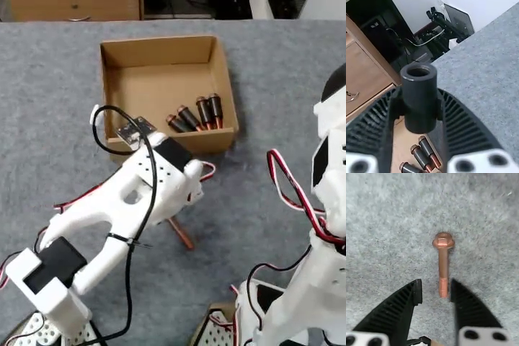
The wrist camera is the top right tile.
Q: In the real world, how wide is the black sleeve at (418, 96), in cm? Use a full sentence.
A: Measured across, the black sleeve at (418, 96) comes to 1.9cm.
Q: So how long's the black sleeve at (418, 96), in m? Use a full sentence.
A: From one end to the other, the black sleeve at (418, 96) is roughly 0.042m.
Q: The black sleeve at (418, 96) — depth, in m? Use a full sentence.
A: In camera coordinates, the black sleeve at (418, 96) has a depth of 0.115m.
